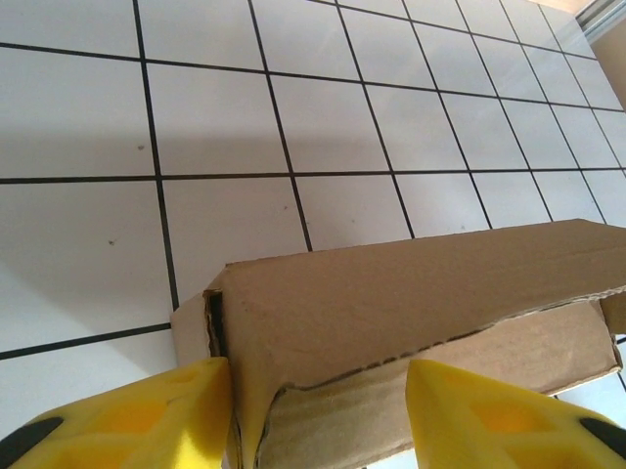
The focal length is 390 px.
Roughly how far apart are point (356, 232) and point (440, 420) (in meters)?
0.246

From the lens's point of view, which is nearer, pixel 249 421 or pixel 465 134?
pixel 249 421

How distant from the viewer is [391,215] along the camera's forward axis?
1.095ft

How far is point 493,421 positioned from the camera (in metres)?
0.072

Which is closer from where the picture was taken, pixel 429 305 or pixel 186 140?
pixel 429 305

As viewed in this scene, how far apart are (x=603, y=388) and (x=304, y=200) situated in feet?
1.104

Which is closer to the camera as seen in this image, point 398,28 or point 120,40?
point 120,40

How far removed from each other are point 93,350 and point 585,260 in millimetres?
239

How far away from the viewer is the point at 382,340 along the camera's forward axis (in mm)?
83

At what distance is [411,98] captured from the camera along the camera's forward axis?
0.401m

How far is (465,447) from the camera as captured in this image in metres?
0.060

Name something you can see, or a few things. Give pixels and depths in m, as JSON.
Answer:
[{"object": "paper box", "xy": [411, 293], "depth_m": 0.105}]

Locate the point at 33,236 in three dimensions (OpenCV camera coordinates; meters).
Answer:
(-0.160, 0.000, 0.221)

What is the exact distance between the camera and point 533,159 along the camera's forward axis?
0.452 m

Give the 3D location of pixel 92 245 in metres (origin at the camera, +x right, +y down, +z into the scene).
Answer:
(-0.132, 0.005, 0.232)

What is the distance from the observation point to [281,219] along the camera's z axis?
290 millimetres

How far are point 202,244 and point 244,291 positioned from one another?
0.171 meters

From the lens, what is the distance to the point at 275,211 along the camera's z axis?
290 mm
